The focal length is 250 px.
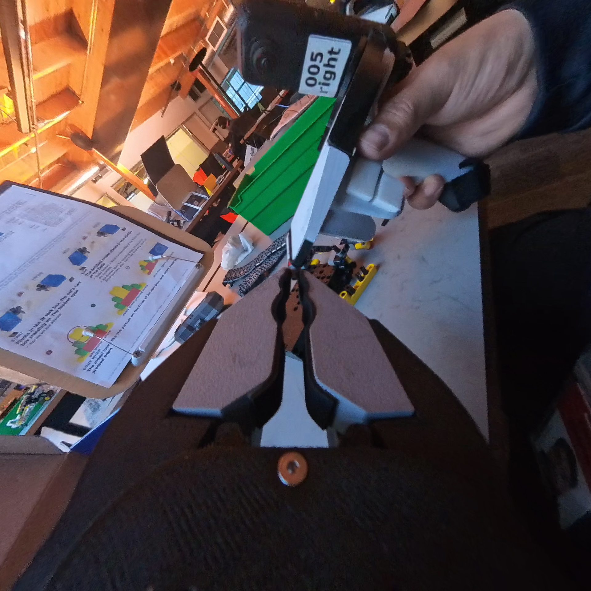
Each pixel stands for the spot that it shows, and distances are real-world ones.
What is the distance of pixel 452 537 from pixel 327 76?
0.823 ft

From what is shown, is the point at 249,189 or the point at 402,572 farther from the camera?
the point at 249,189

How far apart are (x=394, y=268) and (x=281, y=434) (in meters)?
0.178

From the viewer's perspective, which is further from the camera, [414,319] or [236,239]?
[236,239]

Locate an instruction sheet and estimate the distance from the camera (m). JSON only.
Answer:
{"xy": [96, 287], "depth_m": 0.429}

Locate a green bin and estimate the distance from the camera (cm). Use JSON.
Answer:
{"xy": [284, 179], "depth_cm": 46.1}

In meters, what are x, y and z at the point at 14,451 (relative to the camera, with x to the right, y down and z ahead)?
(-0.405, 0.225, 0.358)

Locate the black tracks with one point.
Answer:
(255, 268)

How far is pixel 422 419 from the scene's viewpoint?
0.062 m

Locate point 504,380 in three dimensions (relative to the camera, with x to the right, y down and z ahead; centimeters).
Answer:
(12.2, 5.0, 14.5)

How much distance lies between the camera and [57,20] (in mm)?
3556

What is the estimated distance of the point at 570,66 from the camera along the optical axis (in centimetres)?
14.1

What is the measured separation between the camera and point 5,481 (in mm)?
335

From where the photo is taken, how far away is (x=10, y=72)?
305.9 cm

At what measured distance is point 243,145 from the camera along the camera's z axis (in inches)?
139.67

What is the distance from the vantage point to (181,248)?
1.690 ft

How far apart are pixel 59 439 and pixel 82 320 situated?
162.6 centimetres

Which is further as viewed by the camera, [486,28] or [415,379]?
[486,28]

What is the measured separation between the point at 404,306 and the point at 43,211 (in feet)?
2.189

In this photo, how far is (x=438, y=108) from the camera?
150 mm
